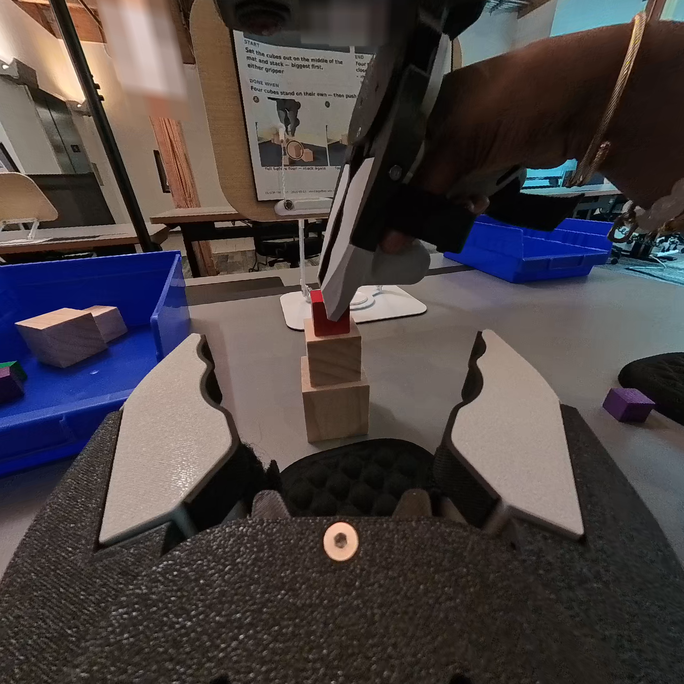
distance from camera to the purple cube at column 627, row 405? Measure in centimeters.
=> 23.2
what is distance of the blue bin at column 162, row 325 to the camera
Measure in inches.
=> 8.7
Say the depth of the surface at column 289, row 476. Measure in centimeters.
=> 18.5
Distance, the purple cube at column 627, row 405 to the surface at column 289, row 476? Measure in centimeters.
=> 27.1
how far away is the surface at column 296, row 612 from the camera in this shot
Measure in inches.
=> 1.7
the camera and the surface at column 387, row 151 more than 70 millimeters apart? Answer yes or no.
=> Yes
